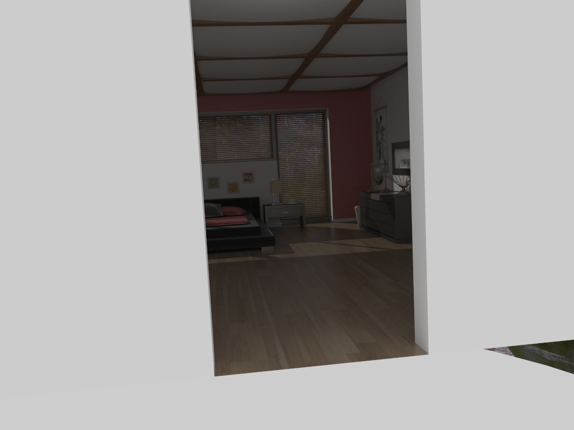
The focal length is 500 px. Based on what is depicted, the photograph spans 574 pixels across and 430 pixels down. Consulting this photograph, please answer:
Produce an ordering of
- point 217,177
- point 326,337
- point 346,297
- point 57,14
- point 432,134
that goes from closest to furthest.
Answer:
point 57,14 → point 432,134 → point 326,337 → point 346,297 → point 217,177

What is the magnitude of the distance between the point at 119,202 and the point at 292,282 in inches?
97.0

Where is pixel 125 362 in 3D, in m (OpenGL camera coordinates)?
(-0.84, -0.77, -2.59)

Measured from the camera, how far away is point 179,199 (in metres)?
2.55

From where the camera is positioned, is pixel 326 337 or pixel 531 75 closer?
pixel 531 75

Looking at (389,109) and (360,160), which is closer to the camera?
(389,109)

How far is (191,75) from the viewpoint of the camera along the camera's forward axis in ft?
8.20

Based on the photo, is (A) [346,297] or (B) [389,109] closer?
(A) [346,297]

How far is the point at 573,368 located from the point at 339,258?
10213mm

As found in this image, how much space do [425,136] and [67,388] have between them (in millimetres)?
2298

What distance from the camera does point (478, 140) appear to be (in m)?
2.73

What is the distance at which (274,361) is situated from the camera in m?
2.81

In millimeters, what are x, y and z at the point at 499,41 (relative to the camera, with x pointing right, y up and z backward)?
(1151, 942, -2690)

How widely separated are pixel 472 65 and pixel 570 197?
946 millimetres

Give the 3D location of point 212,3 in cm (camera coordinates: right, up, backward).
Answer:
(-56, 159, -374)

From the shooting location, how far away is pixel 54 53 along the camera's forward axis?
2404mm

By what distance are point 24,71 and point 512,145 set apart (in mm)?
2556

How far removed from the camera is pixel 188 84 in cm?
250

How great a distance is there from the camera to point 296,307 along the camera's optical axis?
3.86 meters

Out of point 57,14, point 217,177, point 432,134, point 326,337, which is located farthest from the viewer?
point 217,177

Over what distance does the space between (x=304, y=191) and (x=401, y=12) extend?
17.3 ft

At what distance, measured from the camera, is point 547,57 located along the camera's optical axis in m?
2.73

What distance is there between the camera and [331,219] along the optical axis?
927cm
